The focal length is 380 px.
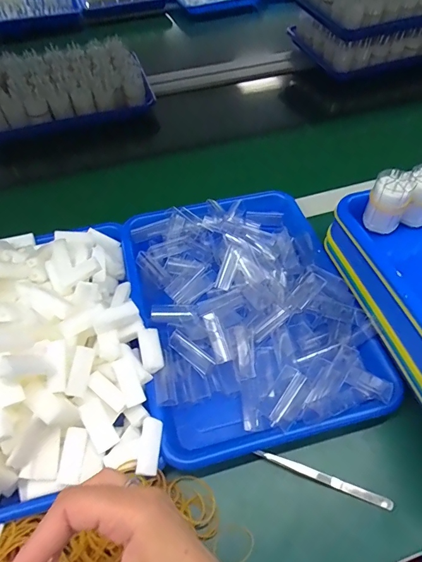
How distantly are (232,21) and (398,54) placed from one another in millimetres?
599

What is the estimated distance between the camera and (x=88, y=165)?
83.2 centimetres

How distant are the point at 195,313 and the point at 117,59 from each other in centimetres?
61.0

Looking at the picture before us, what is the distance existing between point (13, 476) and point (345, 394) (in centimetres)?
31.8

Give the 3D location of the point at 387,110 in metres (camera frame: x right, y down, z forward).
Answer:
(0.414, -0.399, 0.902)

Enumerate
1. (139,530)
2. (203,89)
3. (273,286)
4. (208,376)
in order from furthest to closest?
(203,89), (273,286), (208,376), (139,530)

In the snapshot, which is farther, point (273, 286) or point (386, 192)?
point (273, 286)

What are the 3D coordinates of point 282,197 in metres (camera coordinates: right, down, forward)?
(0.103, -0.120, 0.552)

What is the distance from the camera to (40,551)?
19.8 cm

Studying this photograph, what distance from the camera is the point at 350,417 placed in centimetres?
36.6

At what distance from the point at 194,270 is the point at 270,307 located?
4.12 inches

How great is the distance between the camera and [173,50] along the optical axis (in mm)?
1206

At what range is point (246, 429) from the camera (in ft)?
1.235

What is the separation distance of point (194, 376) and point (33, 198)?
62.6cm

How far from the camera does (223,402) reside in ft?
1.278

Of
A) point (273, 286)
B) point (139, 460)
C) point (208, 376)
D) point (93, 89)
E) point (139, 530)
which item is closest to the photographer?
point (139, 530)

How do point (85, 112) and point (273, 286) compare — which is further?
point (85, 112)

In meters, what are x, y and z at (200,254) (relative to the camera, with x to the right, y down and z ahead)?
(-0.014, -0.035, 0.499)

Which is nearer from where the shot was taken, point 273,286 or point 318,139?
point 273,286

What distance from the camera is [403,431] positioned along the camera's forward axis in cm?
37.9

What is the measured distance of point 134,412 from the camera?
364mm

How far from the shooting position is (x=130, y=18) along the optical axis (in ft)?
3.569

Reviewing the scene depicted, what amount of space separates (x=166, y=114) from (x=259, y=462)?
0.704 metres
